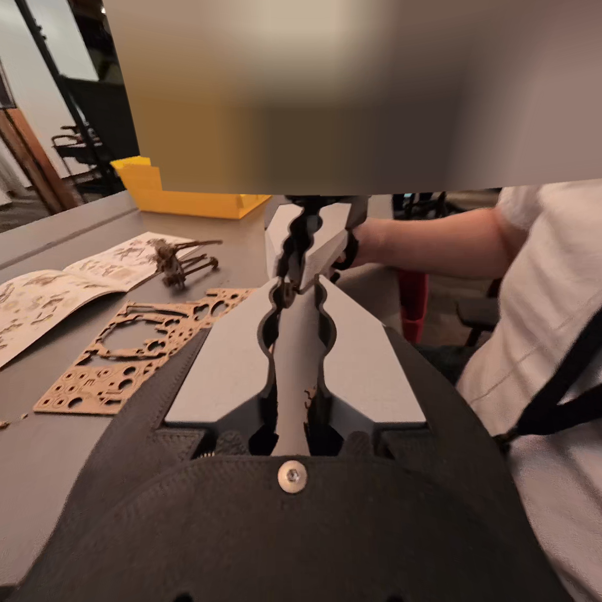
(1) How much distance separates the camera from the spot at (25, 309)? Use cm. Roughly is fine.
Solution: 28 cm
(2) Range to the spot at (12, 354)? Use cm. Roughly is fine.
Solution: 24 cm
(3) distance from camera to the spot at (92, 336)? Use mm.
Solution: 262 mm
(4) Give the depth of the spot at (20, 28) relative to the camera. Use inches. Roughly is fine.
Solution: 132 in
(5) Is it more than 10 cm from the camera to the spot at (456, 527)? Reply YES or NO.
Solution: NO
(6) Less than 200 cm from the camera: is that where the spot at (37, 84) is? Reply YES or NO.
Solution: NO
